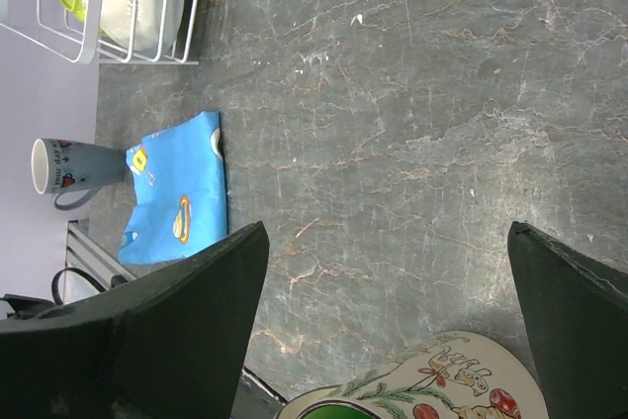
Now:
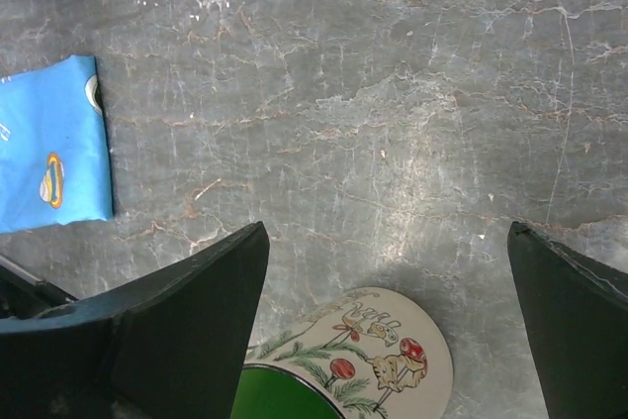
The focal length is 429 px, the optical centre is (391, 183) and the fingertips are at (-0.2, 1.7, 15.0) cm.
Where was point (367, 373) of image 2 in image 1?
out of view
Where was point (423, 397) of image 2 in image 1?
out of view
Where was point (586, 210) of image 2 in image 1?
out of view
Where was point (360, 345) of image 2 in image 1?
[446, 391]
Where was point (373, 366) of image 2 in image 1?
[460, 416]
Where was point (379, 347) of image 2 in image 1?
[466, 395]
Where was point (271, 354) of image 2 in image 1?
[355, 392]
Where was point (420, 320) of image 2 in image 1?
[514, 370]
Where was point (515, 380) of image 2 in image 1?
out of view
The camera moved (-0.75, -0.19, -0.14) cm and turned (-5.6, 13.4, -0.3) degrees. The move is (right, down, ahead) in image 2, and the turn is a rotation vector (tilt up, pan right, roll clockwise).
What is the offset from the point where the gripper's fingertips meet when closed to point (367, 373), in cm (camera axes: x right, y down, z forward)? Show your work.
Same point in image 1: out of view, so can't triangulate
Estimated depth ≈ 19.6 cm
Right of the camera = (x - centre x) × depth / focal length = (367 - 391) × 19.6 / 429 = -1.1 cm
Down from the camera = (y - centre y) × depth / focal length = (373 - 183) × 19.6 / 429 = 8.7 cm
Offset = (right, down, depth) - fingertips = (-1.1, 8.7, 19.6) - (-0.2, 1.7, 15.0) = (-0.9, 7.0, 4.6) cm
Between the fingers? no
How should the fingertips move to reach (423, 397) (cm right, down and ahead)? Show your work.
Same point in image 1: out of view, so can't triangulate
Estimated depth ≈ 22.1 cm
Right of the camera = (x - centre x) × depth / focal length = (423 - 391) × 22.1 / 429 = 1.6 cm
Down from the camera = (y - centre y) × depth / focal length = (397 - 183) × 22.1 / 429 = 11.0 cm
Offset = (right, down, depth) - fingertips = (1.6, 11.0, 22.1) - (-0.2, 1.7, 15.0) = (1.8, 9.3, 7.1) cm
Between the fingers? no
